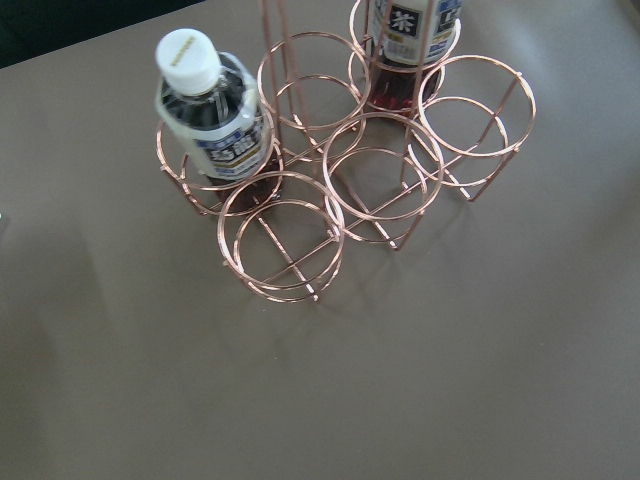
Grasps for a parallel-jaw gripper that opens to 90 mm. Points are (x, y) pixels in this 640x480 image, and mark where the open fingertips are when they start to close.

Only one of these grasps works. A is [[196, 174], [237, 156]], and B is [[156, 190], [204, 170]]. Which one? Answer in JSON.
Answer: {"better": "B", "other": "misses"}

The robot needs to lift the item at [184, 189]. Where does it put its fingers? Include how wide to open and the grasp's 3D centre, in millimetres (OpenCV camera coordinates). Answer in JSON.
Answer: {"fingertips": [[155, 172], [180, 159]], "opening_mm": 26, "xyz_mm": [-139, -70, 423]}

